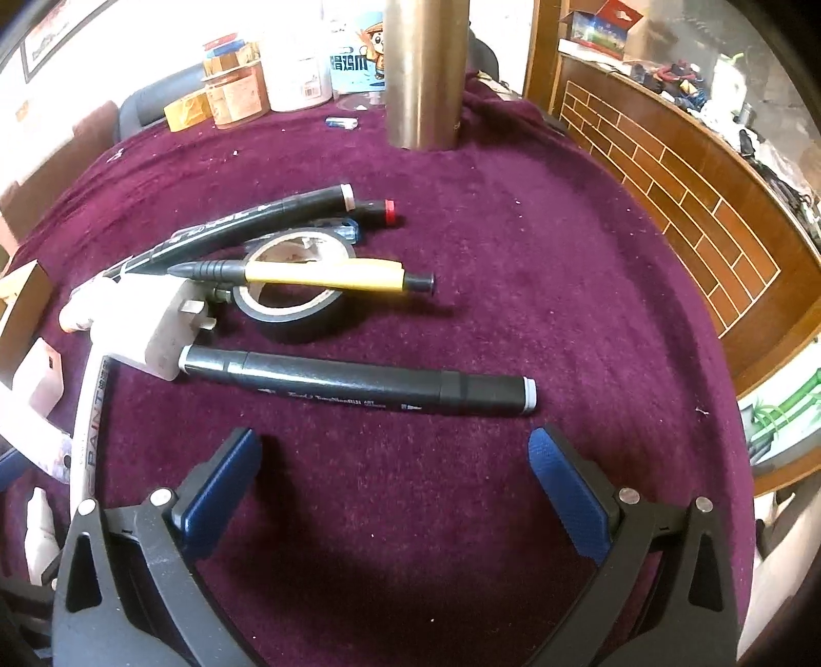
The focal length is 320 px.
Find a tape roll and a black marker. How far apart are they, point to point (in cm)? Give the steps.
Tape roll: pixel (303, 320), depth ≈ 11.9 cm
Black marker: pixel (386, 388), depth ≈ 10.6 cm
Difference in the image plane ≈ 4.0 cm
Depth difference = 11.9 - 10.6 = 1.3 cm
Straight-line distance = sqrt(difference in the image plane^2 + depth difference^2) = sqrt(4.0^2 + 1.3^2) = 4.2 cm
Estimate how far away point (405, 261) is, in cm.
15.5
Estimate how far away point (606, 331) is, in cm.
13.2
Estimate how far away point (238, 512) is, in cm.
9.3
